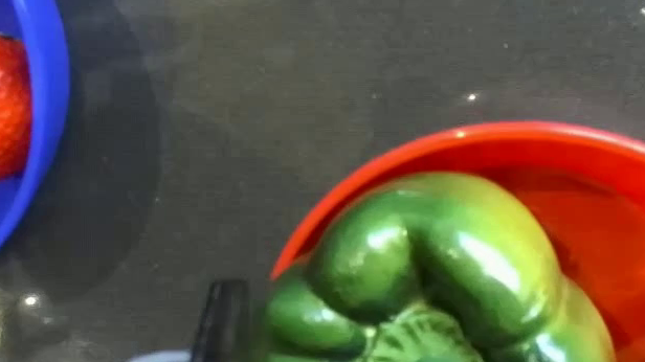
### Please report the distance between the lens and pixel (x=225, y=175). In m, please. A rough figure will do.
0.25 metres

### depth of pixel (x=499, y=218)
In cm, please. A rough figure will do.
16 centimetres

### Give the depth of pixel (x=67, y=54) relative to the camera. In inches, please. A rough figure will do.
9 inches

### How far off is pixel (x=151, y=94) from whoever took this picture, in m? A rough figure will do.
0.25 metres

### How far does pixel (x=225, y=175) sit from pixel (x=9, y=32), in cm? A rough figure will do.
8 centimetres

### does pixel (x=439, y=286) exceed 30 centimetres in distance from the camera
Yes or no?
No

